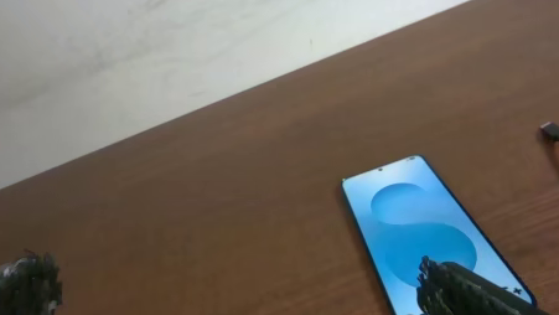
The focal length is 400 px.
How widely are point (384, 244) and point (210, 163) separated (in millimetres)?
250

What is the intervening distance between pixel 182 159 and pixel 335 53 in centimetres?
28.6

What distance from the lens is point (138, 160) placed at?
552mm

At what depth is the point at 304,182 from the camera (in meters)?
0.399

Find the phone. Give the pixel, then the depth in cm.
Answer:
(425, 239), 29.4 cm

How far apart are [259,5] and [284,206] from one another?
31.9 cm

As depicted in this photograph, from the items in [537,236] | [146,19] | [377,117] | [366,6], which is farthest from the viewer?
[366,6]

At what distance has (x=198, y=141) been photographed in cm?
53.8

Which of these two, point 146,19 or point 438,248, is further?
point 146,19

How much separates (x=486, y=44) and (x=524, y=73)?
0.090 m

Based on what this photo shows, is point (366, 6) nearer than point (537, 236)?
No

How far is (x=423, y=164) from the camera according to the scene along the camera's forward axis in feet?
1.156

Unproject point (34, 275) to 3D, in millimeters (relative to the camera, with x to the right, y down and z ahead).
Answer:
(-55, 26, 86)

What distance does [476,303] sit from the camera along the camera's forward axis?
0.085 meters

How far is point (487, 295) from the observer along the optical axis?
0.083 meters

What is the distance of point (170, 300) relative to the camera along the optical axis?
1.083 feet

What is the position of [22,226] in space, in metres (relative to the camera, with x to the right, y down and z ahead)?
(-0.341, 0.092, 0.512)

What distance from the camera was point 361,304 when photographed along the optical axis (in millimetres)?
277
